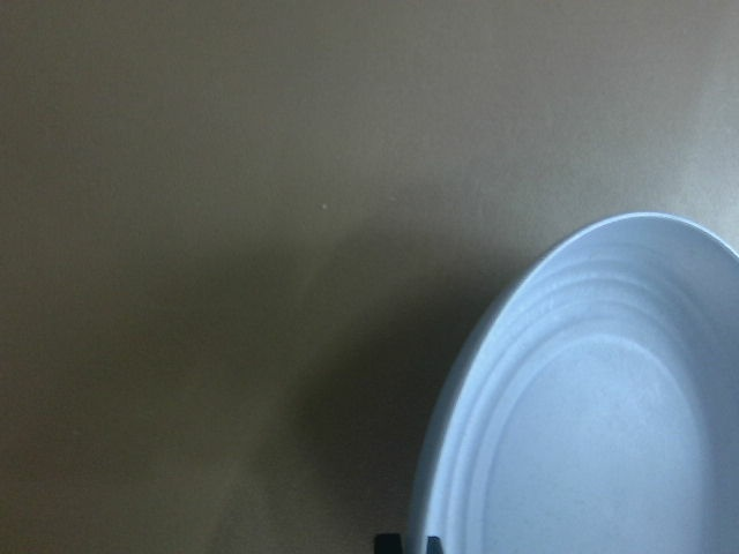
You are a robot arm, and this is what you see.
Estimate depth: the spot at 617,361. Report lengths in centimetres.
approx. 21.8 cm

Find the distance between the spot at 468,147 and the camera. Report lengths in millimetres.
approx. 202 mm

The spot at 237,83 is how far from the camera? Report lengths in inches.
approx. 6.6 in

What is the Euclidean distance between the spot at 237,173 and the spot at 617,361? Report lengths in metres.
approx. 0.164 m

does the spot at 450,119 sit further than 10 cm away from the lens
yes

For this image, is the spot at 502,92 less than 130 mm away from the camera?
no

